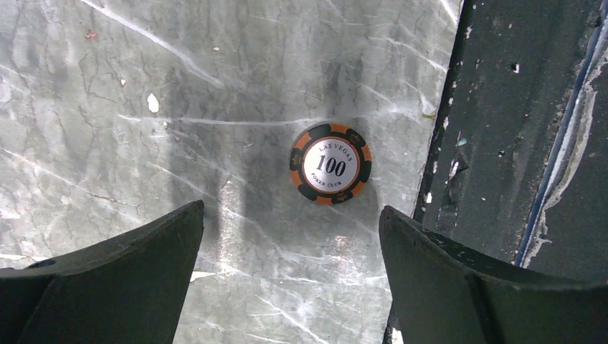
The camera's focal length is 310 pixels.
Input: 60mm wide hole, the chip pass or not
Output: yes
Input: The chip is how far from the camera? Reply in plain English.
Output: I'd say 151mm.
